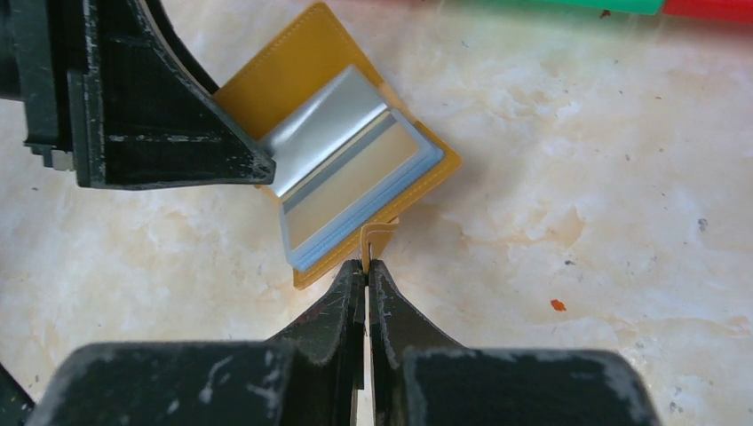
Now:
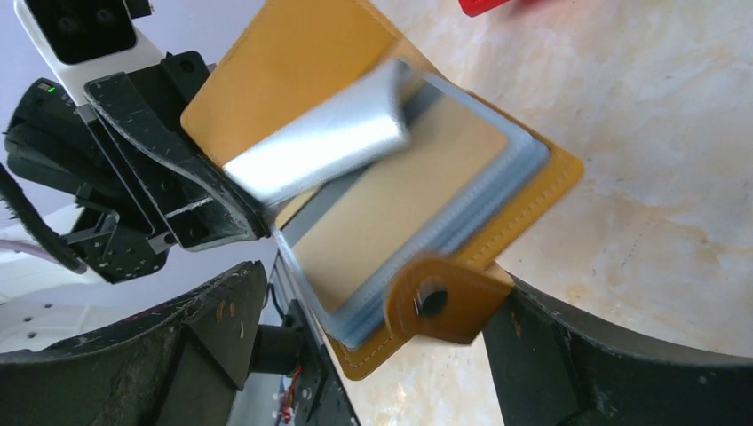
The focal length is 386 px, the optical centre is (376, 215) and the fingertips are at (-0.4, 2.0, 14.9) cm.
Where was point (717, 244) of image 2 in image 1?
[469, 237]
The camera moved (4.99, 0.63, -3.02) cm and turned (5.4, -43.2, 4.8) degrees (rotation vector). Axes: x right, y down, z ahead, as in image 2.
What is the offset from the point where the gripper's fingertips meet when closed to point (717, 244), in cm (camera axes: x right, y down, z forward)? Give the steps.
Match in image 1: (469, 237)
Lens distortion: small
Corrected for the turn = (469, 237) rotated by (-5.4, 43.2, -4.8) degrees = (977, 274)
Disparity in x = 977 - 717 = 260 px
Pixels from centre = 977 - 376 = 601 px
Depth = (focal length * move right - pixels from centre * move ahead) / disparity = (386 * 4.99 - 601 * (-3.02)) / 260 = (1926.14 - (-1815.02)) / 260 = 3741.16 / 260 = 14.4 cm
Right of the camera: about 13.0 cm
Down from the camera: about 1.1 cm
From the fingertips = (right, down, depth) - fingertips = (13.0, 1.1, 14.4) - (-0.4, 2.0, 14.9) = (13.4, -0.9, -0.5) cm
Between the fingers? no
